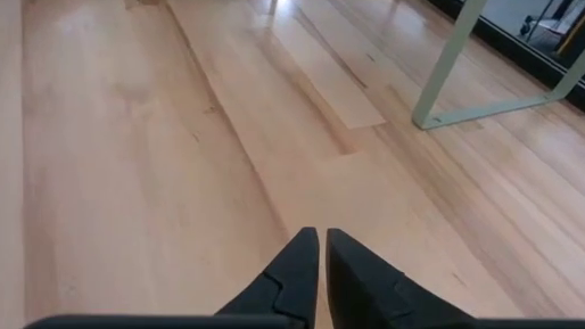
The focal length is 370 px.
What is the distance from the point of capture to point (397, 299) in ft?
0.204

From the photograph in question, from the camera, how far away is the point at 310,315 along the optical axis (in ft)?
0.188

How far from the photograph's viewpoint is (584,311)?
0.224 m

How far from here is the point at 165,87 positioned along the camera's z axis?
30.8cm

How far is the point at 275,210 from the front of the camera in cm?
23.8

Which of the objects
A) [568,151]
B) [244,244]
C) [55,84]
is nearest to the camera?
[244,244]

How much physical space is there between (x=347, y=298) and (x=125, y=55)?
32.7cm

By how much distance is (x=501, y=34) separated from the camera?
1.587 ft

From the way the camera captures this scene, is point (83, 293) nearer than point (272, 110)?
Yes

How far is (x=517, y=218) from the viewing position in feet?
0.896

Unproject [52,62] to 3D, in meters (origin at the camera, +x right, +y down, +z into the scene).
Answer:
(-0.198, -0.085, 0.306)

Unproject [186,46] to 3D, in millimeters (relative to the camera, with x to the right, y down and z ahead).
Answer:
(-103, -114, 360)

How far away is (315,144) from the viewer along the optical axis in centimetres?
29.1

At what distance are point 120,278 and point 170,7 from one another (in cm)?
32.4

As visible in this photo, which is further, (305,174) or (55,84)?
(55,84)

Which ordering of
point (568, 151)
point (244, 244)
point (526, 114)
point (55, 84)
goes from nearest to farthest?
1. point (244, 244)
2. point (55, 84)
3. point (568, 151)
4. point (526, 114)

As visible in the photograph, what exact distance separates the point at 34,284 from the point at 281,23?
355 millimetres

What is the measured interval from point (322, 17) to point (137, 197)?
33.7 centimetres

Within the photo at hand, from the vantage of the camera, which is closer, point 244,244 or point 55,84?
point 244,244

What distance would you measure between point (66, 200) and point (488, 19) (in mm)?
543

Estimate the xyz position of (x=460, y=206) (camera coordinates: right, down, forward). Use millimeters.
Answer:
(124, 31, 271)

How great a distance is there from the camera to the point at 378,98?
0.354 meters
